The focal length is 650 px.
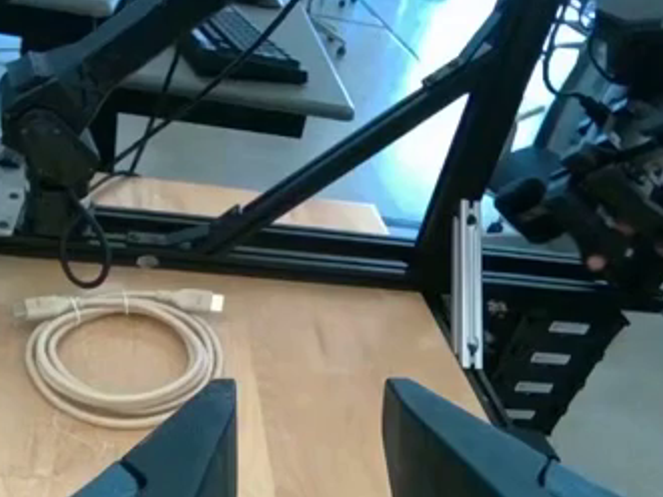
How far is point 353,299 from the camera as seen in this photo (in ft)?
2.050

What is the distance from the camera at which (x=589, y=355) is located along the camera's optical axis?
757 mm

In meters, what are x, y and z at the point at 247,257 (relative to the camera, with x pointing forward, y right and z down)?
(0.611, -0.081, 0.009)

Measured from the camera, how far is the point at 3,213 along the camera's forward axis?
56.2 cm

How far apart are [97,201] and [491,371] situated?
1.531 ft

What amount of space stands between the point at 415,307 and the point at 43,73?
0.392 meters

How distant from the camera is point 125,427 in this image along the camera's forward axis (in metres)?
0.419

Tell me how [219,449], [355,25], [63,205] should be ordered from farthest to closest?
[355,25] → [63,205] → [219,449]

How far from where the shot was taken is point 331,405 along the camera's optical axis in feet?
1.618

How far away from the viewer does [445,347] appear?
59.5cm

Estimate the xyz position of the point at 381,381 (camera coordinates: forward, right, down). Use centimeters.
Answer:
(53.3, 3.9, 10.9)

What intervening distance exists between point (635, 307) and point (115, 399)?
0.577 metres

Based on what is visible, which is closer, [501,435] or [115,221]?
[501,435]

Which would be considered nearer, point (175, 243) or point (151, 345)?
point (151, 345)

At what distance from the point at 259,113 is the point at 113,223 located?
34.9 cm

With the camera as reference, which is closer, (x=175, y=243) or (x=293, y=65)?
(x=175, y=243)

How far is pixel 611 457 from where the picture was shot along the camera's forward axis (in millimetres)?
1762

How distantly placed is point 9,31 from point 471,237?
23.72 inches

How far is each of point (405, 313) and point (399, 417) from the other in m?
0.535

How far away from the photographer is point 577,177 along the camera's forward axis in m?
0.447

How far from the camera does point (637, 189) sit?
0.431 metres

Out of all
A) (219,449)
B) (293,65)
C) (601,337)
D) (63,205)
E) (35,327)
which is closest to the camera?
(219,449)

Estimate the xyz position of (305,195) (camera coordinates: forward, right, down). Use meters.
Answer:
(0.588, -0.025, -0.047)
